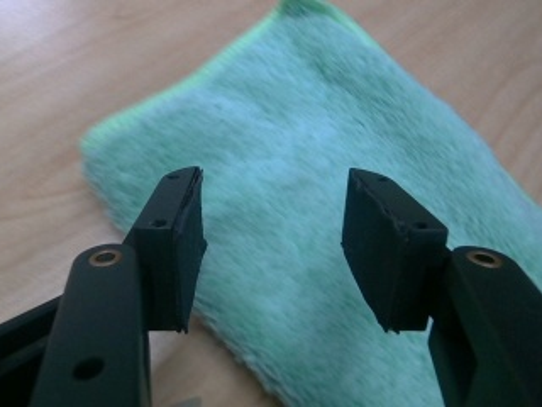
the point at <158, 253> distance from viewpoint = 2.9 inches.
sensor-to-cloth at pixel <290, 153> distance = 5.4 inches.
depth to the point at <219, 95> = 5.9 inches.
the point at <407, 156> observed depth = 5.8 inches.
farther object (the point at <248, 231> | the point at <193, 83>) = The point at <193, 83>.
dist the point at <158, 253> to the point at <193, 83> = 3.9 inches.
